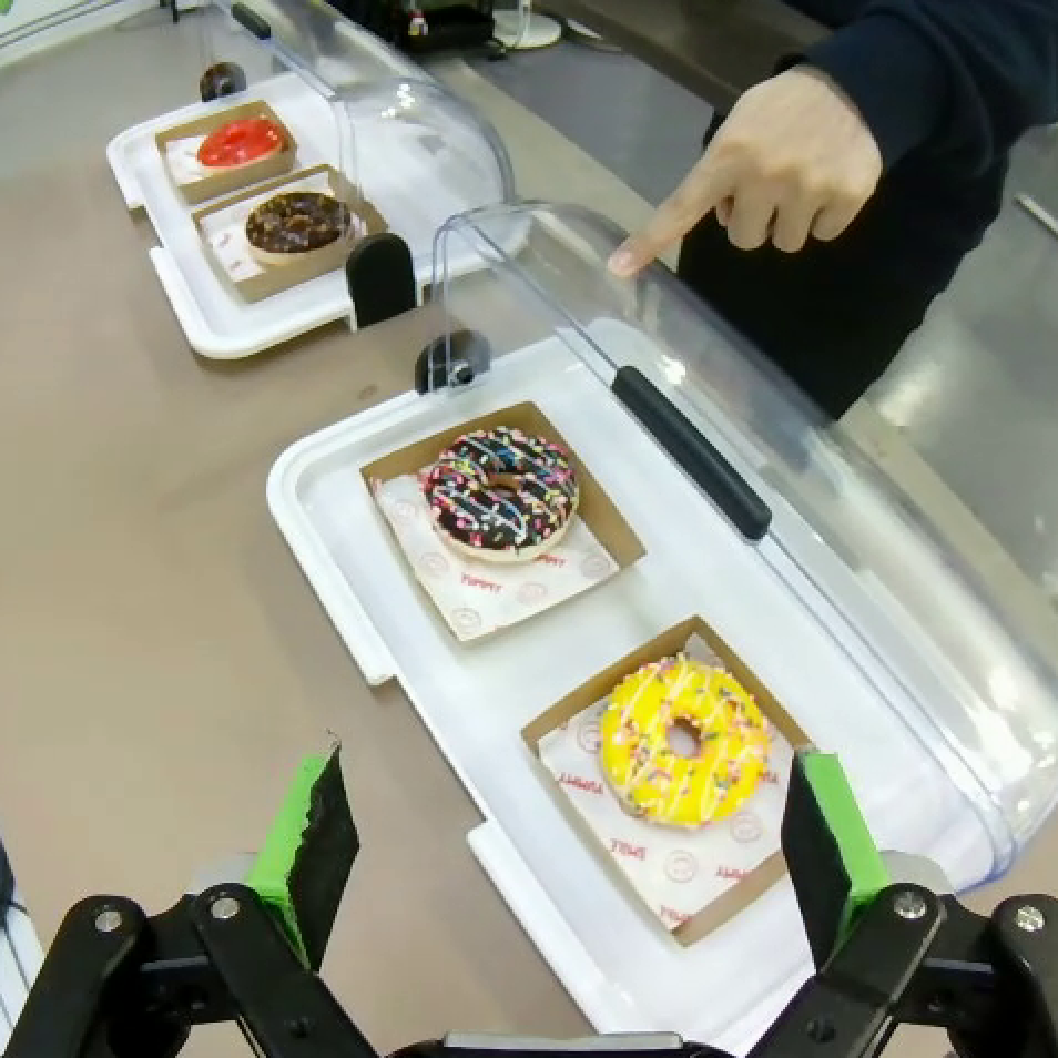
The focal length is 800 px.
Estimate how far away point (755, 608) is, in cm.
50.3
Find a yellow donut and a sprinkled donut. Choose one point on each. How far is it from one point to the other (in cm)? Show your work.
Yellow donut: pixel (670, 788), depth ~ 40.7 cm
Sprinkled donut: pixel (502, 489), depth ~ 50.2 cm
Gap across the image ~ 18.8 cm
Depth gap = 50.2 - 40.7 = 9.5 cm
Total distance = sqrt(gap across the image**2 + depth gap**2) = sqrt(18.8**2 + 9.5**2) = 21.1 cm
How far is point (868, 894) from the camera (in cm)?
10.2
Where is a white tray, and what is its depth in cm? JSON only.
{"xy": [715, 988], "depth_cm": 36.9}
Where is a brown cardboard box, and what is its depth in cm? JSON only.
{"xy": [666, 644], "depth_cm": 45.5}
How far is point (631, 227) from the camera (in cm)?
214.3
